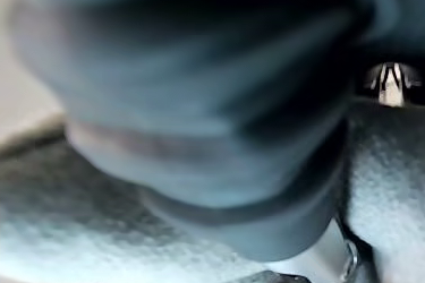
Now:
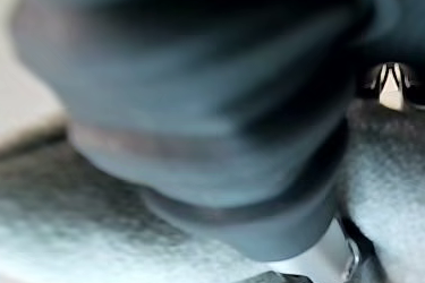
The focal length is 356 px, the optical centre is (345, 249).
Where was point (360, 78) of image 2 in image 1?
on the gripper
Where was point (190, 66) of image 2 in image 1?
on the gripper
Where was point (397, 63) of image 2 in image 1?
on the gripper
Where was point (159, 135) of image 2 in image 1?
on the gripper
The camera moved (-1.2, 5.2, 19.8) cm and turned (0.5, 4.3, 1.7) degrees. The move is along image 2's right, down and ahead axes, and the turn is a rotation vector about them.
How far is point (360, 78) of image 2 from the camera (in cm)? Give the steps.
Match in image 1: it moves with the camera, so can't triangulate
Depth ≈ 8.5 cm
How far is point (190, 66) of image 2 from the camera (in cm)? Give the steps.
Match in image 1: it moves with the camera, so can't triangulate
Depth ≈ 5.3 cm
